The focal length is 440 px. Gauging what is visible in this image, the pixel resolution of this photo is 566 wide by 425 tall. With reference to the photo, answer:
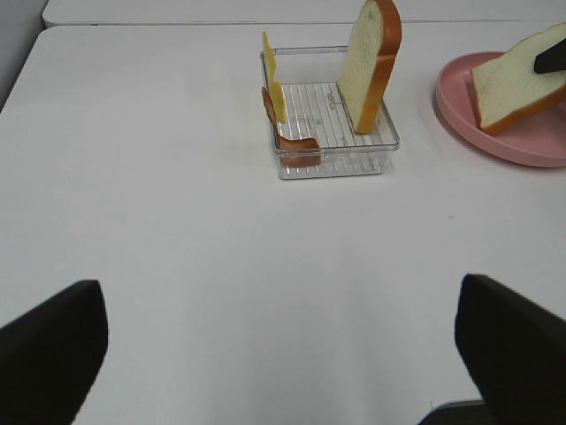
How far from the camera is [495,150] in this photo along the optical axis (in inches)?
19.98

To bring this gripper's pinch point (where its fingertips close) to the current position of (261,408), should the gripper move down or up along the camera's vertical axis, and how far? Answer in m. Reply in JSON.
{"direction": "down", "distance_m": 0.129}

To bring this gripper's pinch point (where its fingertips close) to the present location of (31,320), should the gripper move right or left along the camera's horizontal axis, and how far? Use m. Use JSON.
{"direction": "left", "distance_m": 0.053}

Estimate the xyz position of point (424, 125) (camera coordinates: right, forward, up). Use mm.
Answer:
(180, 554, 86)

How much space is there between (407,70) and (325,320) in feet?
1.342

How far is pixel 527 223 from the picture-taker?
1.497 ft

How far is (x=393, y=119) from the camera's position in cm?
56.0

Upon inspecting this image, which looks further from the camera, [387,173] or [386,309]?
[387,173]

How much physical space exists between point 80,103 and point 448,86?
0.477 meters

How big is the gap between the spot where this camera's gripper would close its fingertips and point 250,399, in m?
0.246

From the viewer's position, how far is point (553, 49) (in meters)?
0.457

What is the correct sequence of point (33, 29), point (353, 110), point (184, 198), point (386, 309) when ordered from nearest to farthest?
point (386, 309)
point (184, 198)
point (353, 110)
point (33, 29)

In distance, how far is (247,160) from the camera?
49.9 cm

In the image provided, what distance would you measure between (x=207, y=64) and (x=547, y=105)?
426 millimetres

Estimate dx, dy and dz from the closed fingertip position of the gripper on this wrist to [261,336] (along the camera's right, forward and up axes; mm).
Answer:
(-17, 243, -88)

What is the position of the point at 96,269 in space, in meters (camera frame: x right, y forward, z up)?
(-0.167, 0.399, -0.069)

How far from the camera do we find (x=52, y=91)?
561mm

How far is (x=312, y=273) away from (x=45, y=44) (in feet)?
1.683

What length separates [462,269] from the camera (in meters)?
0.416

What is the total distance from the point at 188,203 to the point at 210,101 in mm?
170

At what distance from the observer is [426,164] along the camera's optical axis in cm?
50.8

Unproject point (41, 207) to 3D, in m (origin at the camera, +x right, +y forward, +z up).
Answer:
(-0.241, 0.441, -0.014)

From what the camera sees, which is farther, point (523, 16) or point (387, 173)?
point (523, 16)

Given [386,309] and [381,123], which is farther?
[381,123]

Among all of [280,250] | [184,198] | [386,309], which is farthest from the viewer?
[184,198]

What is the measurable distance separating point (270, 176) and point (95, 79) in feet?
0.936

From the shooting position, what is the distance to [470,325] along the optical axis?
11.4 cm
